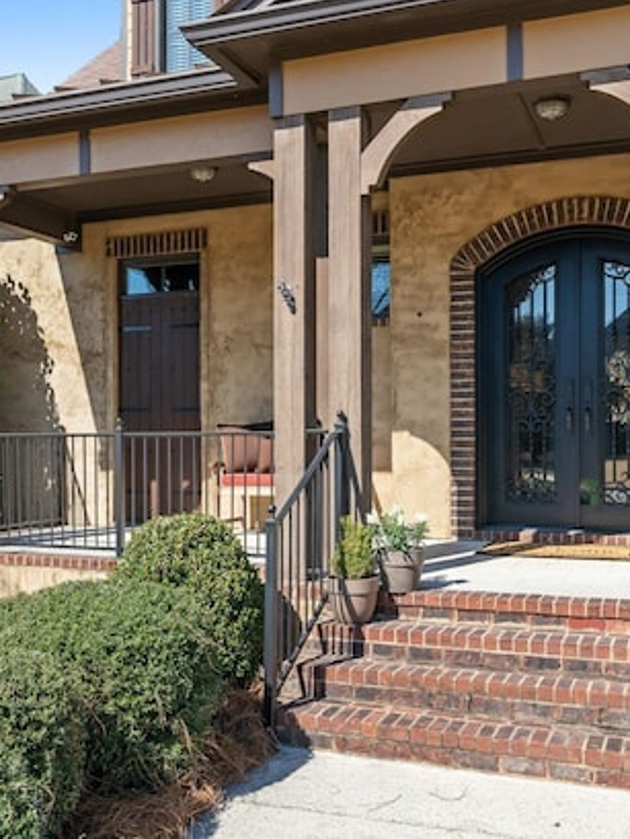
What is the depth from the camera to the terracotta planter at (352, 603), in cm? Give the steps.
Edge pixels: (329, 600), (379, 600)
True size across the line of sight ≈ 25.8 cm
Apparent size = 379 - 329 = 50 px
Focal length ≈ 860 px
Distance = focal length · true size / apparent size = 860 · 25.8 / 50 = 443.8 cm
